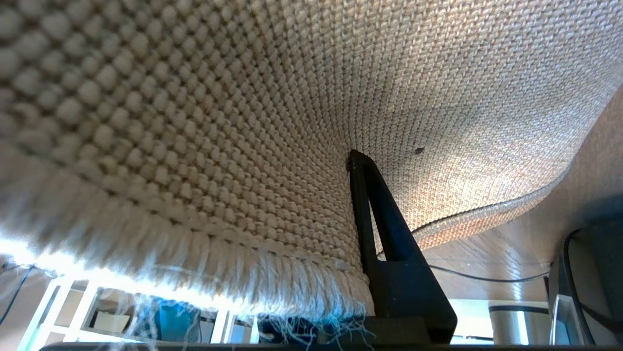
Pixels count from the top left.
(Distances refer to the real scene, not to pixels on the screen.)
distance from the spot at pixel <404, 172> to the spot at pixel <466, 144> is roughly 3.0 centimeters
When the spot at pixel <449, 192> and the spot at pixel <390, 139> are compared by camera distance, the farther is the spot at pixel <449, 192>.
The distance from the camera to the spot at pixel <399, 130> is 12.9 centimeters.
